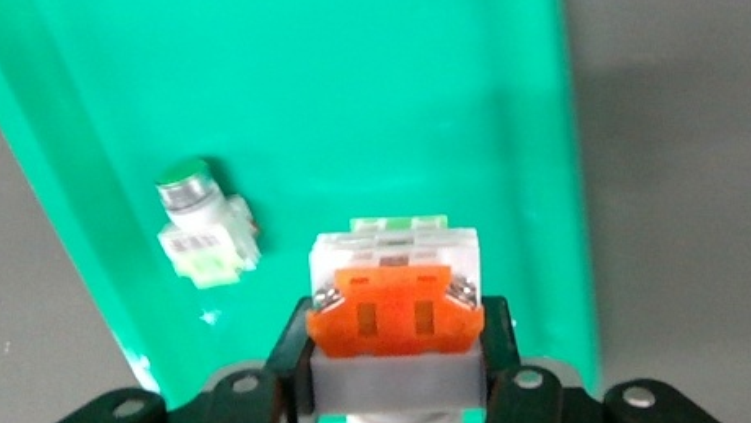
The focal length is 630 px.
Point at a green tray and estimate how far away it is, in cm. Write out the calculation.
Location: (325, 15)
Endpoints: (16, 157), (569, 91)
Apparent size = sqrt((569 - 16)^2 + (157 - 91)^2) = 557 px
Actual size ≈ 26.3 cm
Depth = focal length * actual size / apparent size = 630 * 26.3 / 557 = 29.7 cm
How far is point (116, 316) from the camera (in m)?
0.344
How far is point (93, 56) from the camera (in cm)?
30.8
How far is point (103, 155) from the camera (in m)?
0.330
